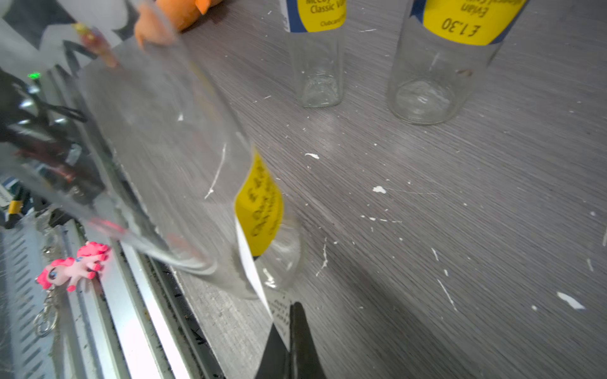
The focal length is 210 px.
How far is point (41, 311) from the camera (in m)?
0.203
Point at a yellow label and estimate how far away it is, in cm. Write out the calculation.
Pixel: (321, 13)
Endpoints: (299, 16), (346, 16)
Apparent size = 346 - 299 = 47 px
True size ≈ 3.9 cm
Distance = focal length · true size / apparent size = 210 · 3.9 / 47 = 17.4 cm
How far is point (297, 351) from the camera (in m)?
0.066
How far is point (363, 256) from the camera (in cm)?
17.2
